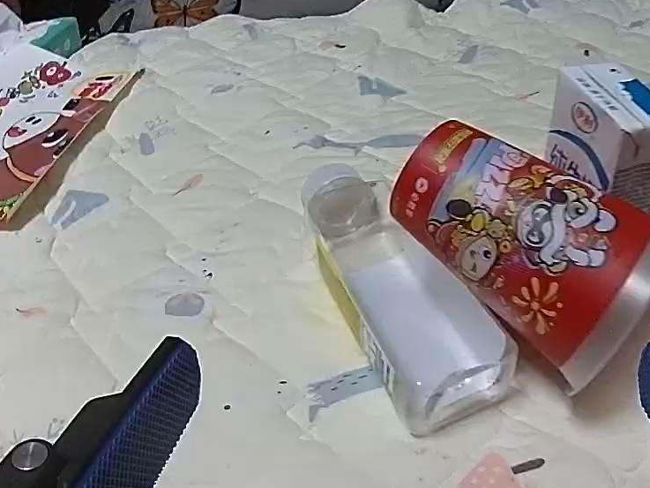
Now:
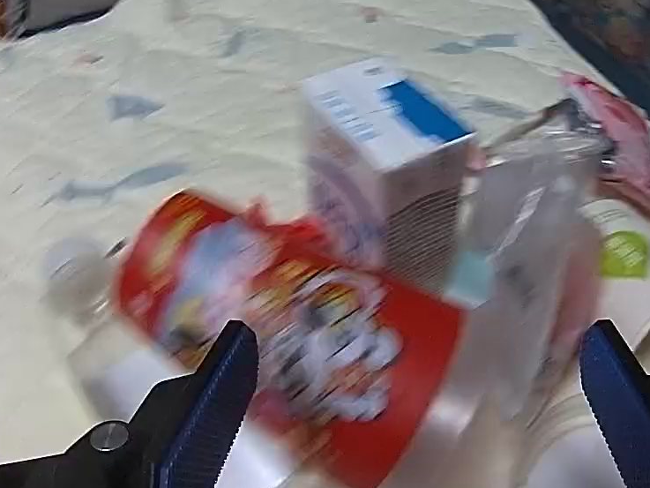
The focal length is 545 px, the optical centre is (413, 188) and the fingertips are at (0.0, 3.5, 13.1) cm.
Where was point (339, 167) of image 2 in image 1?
[580, 136]
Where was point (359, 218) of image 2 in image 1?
[594, 172]
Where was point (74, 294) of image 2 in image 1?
[325, 212]
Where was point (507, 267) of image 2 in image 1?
out of view
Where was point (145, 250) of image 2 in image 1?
[423, 153]
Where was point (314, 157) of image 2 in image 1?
[558, 130]
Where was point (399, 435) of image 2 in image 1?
[606, 292]
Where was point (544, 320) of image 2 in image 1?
out of view
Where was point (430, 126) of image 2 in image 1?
out of view
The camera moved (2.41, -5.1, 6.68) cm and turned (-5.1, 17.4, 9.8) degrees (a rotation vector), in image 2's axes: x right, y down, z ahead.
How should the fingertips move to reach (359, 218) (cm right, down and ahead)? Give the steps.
In image 1: (594, 172)
Lens distortion: small
Without the rotation = (594, 172) rotated by (5.1, -17.4, -9.8) degrees = (415, 110)
Disparity in y = 110 - 218 = -108 px
Pixels from centre = 110 - 188 = -78 px
Depth = (focal length * move down - pixels from centre * move ahead) / disparity = (545 * (-5.1) - (-78) * 6.68) / (-108) = (-2779.5 - (-521.04)) / (-108) = -2258.46 / (-108) = 20.9 cm
Right of the camera = (x - centre x) * depth / focal length = (359 - 413) * 20.9 / 545 = -2.1 cm
Down from the camera = (y - centre y) * depth / focal length = (218 - 188) * 20.9 / 545 = 1.2 cm
From the fingertips = (right, down, depth) - fingertips = (-2.1, 1.2, 20.9) - (0.0, 3.5, 13.1) = (-2.1, -2.3, 7.8) cm
Between the fingers? no
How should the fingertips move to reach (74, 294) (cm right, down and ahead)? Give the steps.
In image 1: (325, 212)
Lens distortion: too large to triangulate
Depth by eye ~ 22.8 cm
Right of the camera ~ -16.8 cm
Down from the camera ~ 5.2 cm
From the fingertips = (right, down, depth) - fingertips = (-16.8, 5.2, 22.8) - (0.0, 3.5, 13.1) = (-16.8, 1.7, 9.7) cm
Between the fingers? no
